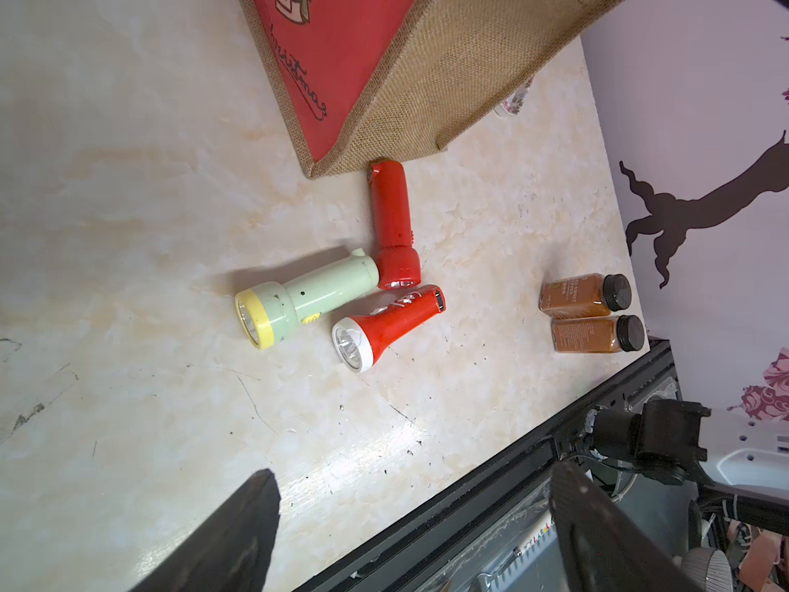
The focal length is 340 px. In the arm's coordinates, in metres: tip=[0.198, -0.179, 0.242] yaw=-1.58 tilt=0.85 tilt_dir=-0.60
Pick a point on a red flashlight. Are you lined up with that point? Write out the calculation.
Red flashlight: pixel (364, 335)
Where the gripper would land, going straight down: (264, 412)
Error right in the image ≈ 0.067 m
Error up in the image ≈ 0.060 m
Image right, in the arm's axes = (cos(yaw), sin(yaw)) = (cos(-1.58), sin(-1.58)) = (-0.009, -1.000)
Image up, in the arm's axes = (-sin(yaw), cos(yaw)) = (1.000, -0.009)
Move = error right × image right + error up × image up = 0.067 × (-0.009, -1.000) + 0.060 × (1.000, -0.009) = (0.059, -0.068) m
Goal = tip + move = (0.198, -0.179) + (0.059, -0.068) = (0.257, -0.247) m
Length of the move = √(0.059² + (-0.068)²) = 0.090 m
Lined up (within 0.02 m)? 0.090 ≥ 0.02, so no
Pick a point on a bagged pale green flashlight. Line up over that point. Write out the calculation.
Bagged pale green flashlight: pixel (276, 307)
Where the gripper would land, going straight down: (264, 412)
Error right in the image ≈ -0.006 m (measured parallel to the ground, though from here the point appears right of the landing spot)
Error up in the image ≈ 0.076 m
Image right, in the arm's axes = (cos(yaw), sin(yaw)) = (cos(-1.58), sin(-1.58)) = (-0.009, -1.000)
Image up, in the arm's axes = (-sin(yaw), cos(yaw)) = (1.000, -0.009)
Move = error right × image right + error up × image up = -0.006 × (-0.009, -1.000) + 0.076 × (1.000, -0.009) = (0.076, 0.005) m
Goal = tip + move = (0.198, -0.179) + (0.076, 0.005) = (0.274, -0.174) m
Length of the move = √(0.076² + 0.005²) = 0.076 m
Lined up to begin with (within 0.02 m)? 0.076 ≥ 0.02, so no
